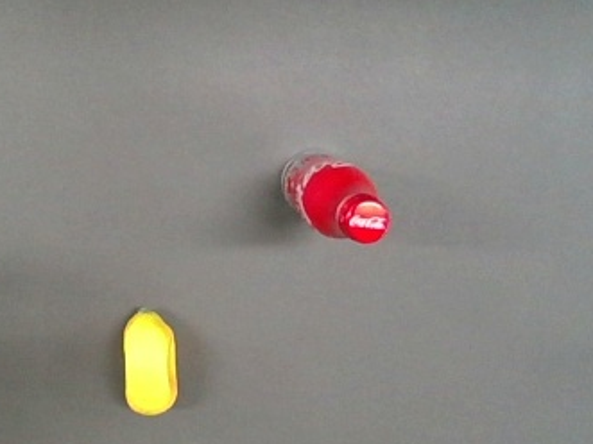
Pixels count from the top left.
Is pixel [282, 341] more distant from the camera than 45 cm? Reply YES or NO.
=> YES
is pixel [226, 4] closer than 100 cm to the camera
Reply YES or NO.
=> YES
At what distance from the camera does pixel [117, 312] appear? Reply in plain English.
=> Pixel [117, 312] is at a depth of 59.4 cm.
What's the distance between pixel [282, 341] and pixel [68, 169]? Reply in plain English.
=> Pixel [68, 169] lies at a distance from pixel [282, 341] of about 23.4 cm.
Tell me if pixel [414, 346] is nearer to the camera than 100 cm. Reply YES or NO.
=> YES
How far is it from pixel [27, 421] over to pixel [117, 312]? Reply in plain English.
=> Going straight from pixel [27, 421] to pixel [117, 312] covers 12.9 cm.
